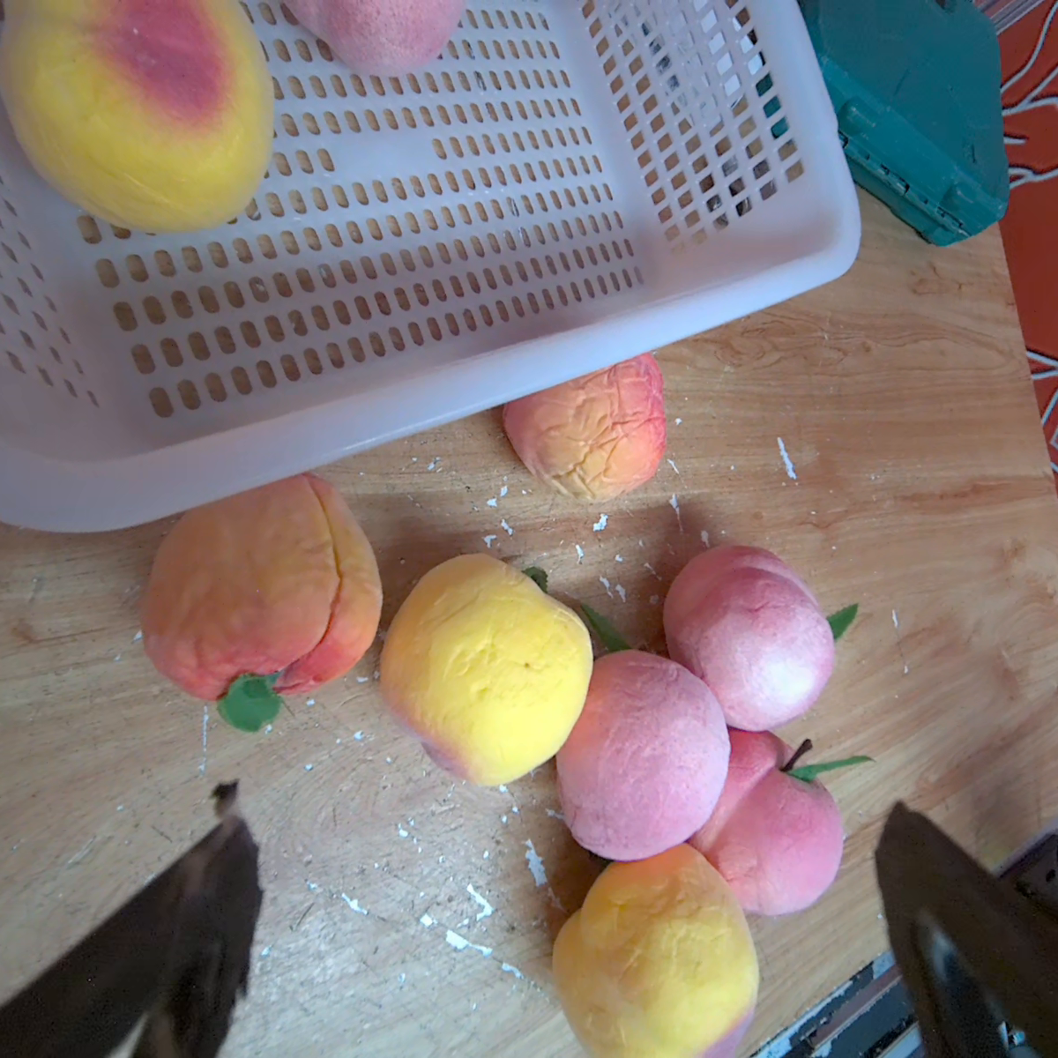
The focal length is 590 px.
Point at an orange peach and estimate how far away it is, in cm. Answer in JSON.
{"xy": [587, 431], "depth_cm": 24.5}
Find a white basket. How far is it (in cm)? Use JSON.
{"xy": [517, 214], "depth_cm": 30.9}
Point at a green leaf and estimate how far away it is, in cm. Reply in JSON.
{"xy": [252, 703], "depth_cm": 19.0}
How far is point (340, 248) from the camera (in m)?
0.259
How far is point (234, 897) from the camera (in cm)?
8.9
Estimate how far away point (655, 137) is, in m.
0.333
